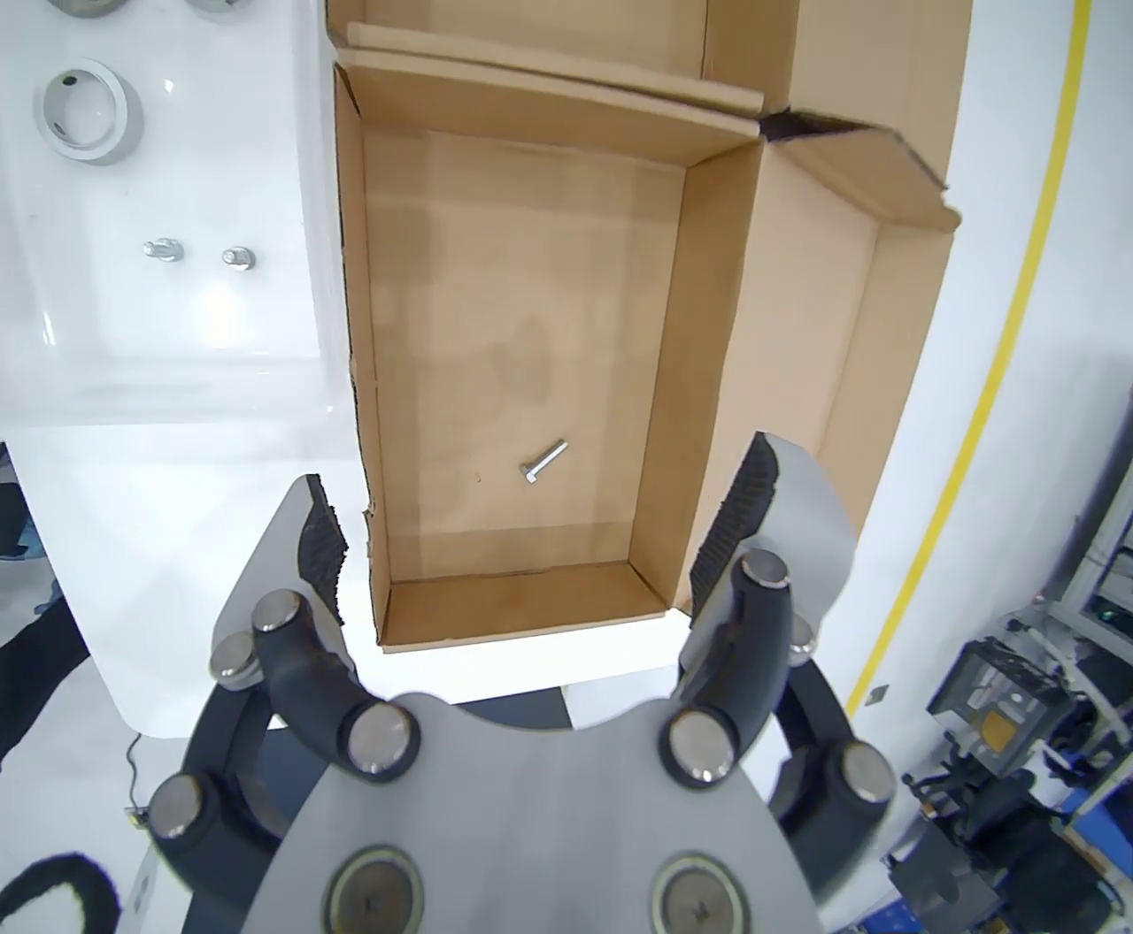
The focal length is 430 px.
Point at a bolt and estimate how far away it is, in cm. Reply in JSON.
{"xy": [540, 460], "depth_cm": 31.9}
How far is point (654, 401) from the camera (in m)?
0.33
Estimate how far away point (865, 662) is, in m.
1.81
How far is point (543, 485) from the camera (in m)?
0.33
